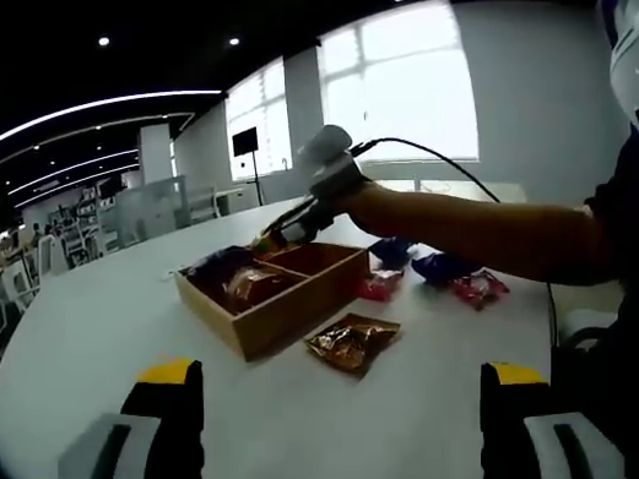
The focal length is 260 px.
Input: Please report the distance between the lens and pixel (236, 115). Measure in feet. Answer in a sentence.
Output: It's about 13 feet away.
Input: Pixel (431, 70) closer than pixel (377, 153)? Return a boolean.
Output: True
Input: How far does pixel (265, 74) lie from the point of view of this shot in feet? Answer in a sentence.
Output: It's roughly 11 feet from the lens.
